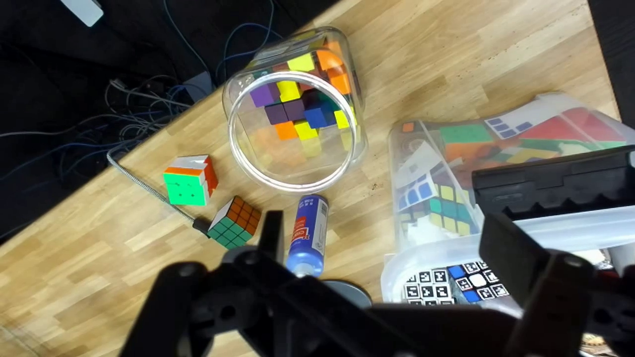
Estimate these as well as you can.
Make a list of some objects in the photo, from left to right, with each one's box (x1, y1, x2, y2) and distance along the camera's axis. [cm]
1. Rubik's cube: [163, 155, 218, 206]; 53.0 cm
2. Rubik's cube: [207, 196, 261, 249]; 56.1 cm
3. clear plastic bin: [223, 27, 367, 193]; 45.7 cm
4. small colored cube: [250, 83, 280, 107]; 43.7 cm
5. Rubik's cube: [250, 38, 359, 158]; 45.4 cm
6. small colored cube: [264, 103, 289, 125]; 46.3 cm
7. small colored cube: [274, 121, 298, 140]; 48.0 cm
8. small colored cube: [276, 81, 302, 102]; 43.9 cm
9. small colored cube: [283, 99, 305, 121]; 45.4 cm
10. blue bottle: [286, 195, 328, 277]; 47.2 cm
11. small colored cube: [287, 53, 315, 72]; 40.1 cm
12. small colored cube: [294, 120, 318, 140]; 47.5 cm
13. small colored cube: [304, 103, 336, 128]; 44.4 cm
14. small colored cube: [316, 41, 343, 70]; 40.2 cm
15. small colored cube: [327, 67, 351, 95]; 40.8 cm
16. small colored cube: [334, 106, 357, 129]; 45.8 cm
17. clear plastic bin: [381, 93, 635, 302]; 38.0 cm
18. Rubik's cube: [428, 183, 478, 236]; 37.1 cm

